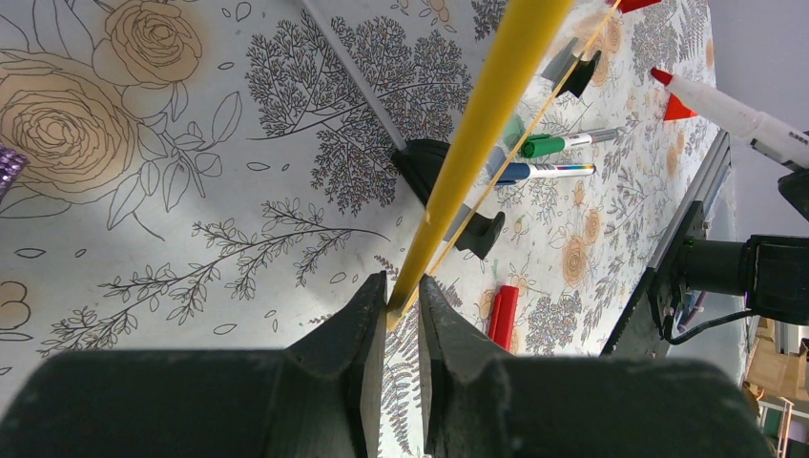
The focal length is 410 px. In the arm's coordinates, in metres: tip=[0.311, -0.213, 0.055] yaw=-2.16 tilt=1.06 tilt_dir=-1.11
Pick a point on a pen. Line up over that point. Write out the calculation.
Pen: at (774, 138)
Spot straight below the gripper: (334, 274)
Gap right in the picture ≈ 0.071 m
Gap up in the picture ≈ 0.049 m
Picture right, in the arm's axes = (cos(yaw), sin(yaw)) = (cos(-2.16), sin(-2.16)) = (-0.556, -0.831)
Picture up, in the arm's axes = (-sin(yaw), cos(yaw)) = (0.831, -0.556)
Move = gap right · picture right + gap up · picture up = 0.071 · (-0.556, -0.831) + 0.049 · (0.831, -0.556) = (0.001, -0.086) m
New position = tip + move = (0.311, -0.213) + (0.001, -0.086) = (0.312, -0.299) m
Length of the move = √(0.001² + (-0.086)²) = 0.086 m
Lined up before moving (within 0.02 m)? 0.086 ≥ 0.02, so no
